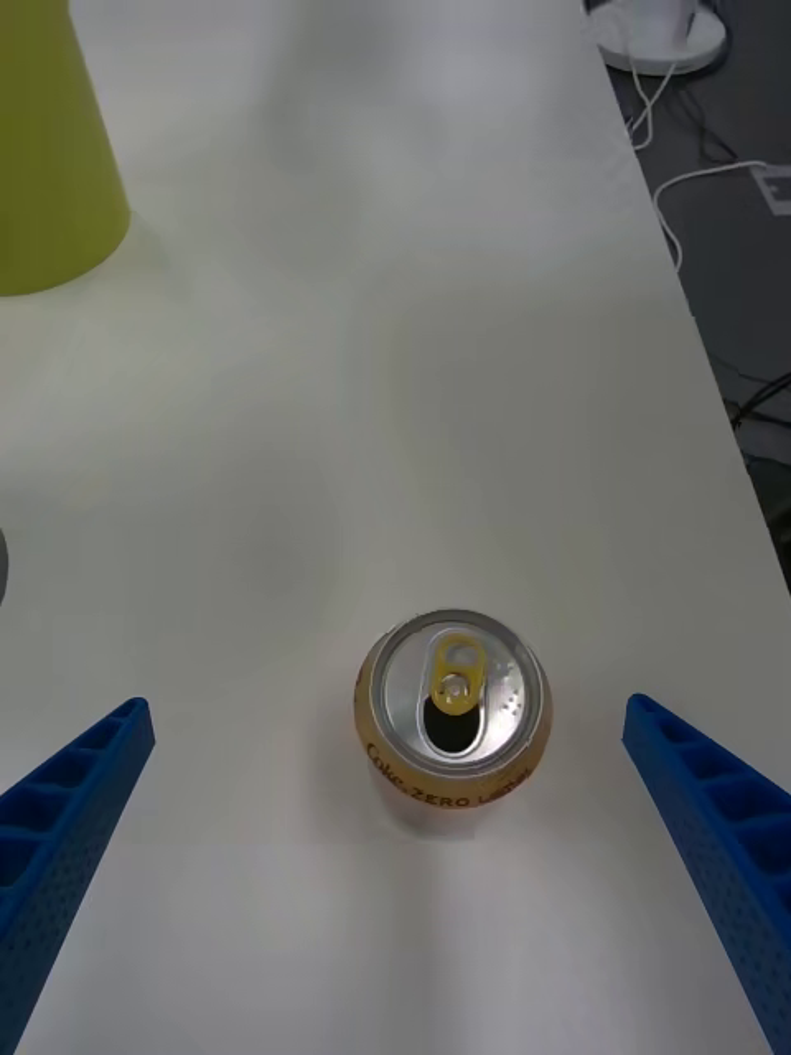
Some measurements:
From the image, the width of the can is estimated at 6.2 centimetres.
